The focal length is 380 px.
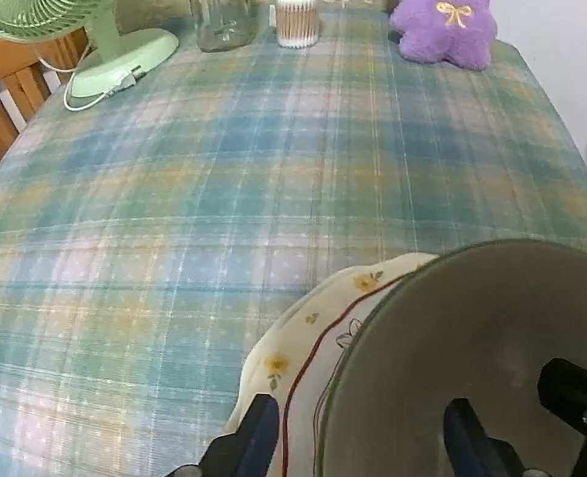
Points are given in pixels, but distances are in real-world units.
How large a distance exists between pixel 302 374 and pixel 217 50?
1.494ft

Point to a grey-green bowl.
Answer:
(508, 343)

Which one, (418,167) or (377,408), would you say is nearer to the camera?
(377,408)

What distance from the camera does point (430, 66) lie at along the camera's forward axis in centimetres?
41.8

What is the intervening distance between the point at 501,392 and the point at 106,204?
0.327m

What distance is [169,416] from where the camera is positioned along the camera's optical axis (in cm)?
19.9

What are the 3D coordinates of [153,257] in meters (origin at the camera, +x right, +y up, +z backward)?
(-0.105, -0.011, -0.268)

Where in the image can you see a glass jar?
(220, 2)

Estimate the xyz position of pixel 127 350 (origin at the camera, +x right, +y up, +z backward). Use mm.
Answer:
(-114, -69, -226)

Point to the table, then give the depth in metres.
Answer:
(232, 172), 0.313 metres

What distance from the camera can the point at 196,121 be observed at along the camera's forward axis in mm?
366

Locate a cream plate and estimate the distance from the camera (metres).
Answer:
(281, 349), 0.176 metres

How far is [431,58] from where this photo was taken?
0.414 m

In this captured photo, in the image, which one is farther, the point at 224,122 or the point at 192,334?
the point at 224,122

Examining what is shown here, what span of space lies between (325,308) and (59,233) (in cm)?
26.1

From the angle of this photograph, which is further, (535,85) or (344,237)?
(535,85)

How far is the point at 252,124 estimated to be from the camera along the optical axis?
352 mm

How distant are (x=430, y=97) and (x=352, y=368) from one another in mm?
370

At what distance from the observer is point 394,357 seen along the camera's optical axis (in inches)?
3.49

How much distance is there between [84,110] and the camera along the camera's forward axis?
1.384 feet

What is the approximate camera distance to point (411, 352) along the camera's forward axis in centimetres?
9.3

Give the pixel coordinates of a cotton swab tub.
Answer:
(297, 17)
